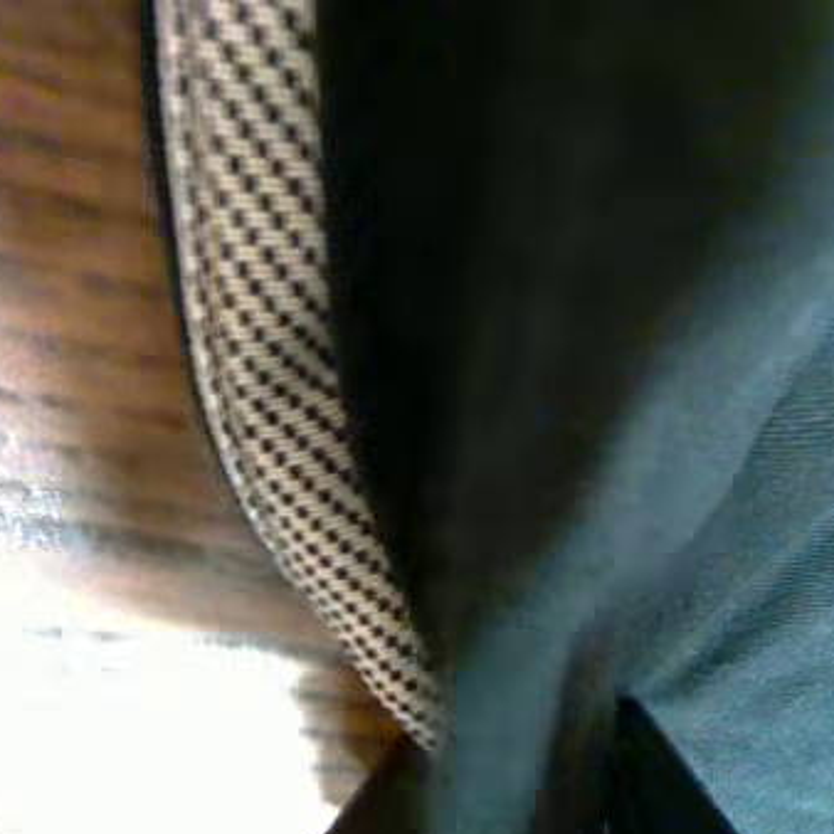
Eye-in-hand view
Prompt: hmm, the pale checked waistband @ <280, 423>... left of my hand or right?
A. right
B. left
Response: B.

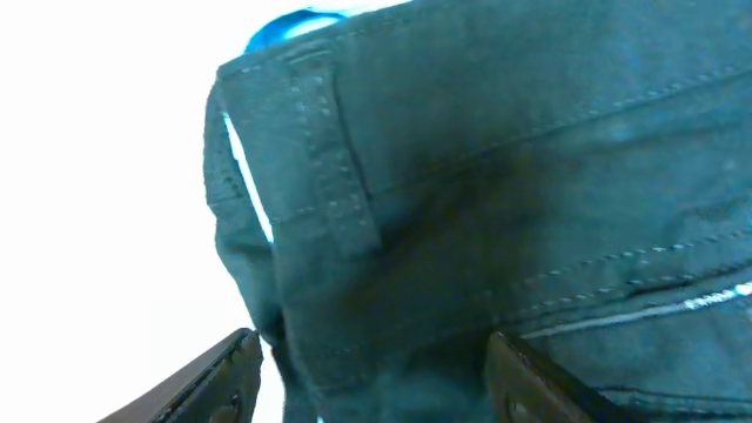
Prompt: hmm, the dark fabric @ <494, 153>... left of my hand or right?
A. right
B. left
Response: A.

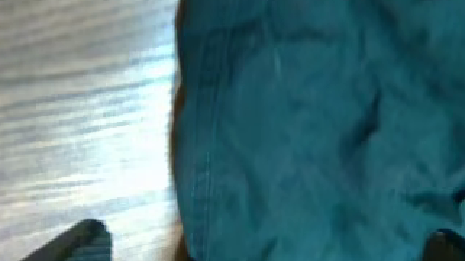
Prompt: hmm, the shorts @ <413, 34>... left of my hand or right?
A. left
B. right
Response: B.

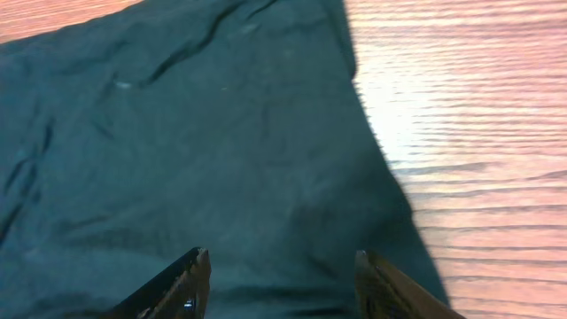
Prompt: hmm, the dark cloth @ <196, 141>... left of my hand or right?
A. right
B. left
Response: B.

